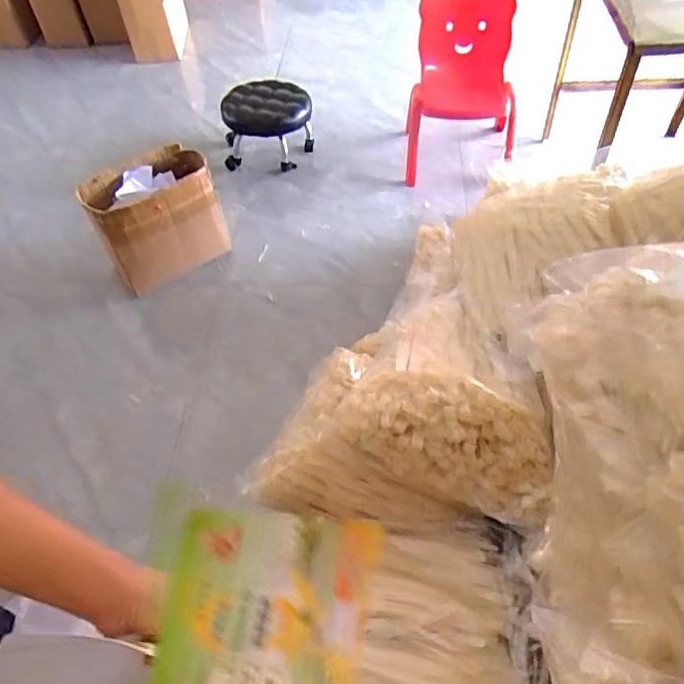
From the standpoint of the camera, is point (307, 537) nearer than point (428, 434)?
Yes

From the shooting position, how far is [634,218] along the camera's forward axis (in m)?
0.963

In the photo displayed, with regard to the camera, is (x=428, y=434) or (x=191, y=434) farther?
(x=191, y=434)

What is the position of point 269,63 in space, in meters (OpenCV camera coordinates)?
(-0.334, -1.286, 2.642)

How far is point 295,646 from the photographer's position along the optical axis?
39.8 cm

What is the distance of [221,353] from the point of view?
1.603 metres

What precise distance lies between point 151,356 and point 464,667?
1164 mm

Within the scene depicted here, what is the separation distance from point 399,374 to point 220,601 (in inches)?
22.46

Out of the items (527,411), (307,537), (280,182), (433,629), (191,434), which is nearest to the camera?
(307,537)

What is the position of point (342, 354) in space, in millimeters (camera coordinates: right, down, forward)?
(1, 23, 1052)

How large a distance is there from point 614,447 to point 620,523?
6.5 centimetres

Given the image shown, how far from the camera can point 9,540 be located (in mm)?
382

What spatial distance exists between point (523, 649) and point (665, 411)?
529 millimetres

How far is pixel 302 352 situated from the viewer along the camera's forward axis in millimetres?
1542

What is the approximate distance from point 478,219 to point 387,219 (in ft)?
2.220

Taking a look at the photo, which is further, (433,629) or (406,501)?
(406,501)

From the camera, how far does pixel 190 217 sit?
1.645 metres

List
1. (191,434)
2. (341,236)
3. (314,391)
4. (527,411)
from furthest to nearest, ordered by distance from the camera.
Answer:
(341,236), (191,434), (314,391), (527,411)

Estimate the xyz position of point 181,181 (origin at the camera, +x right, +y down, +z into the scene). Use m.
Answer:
(-0.447, -0.447, 1.598)

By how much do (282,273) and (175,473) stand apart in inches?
28.27

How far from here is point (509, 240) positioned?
112.2 centimetres

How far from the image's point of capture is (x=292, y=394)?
1.462 metres

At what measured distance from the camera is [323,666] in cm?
39.6
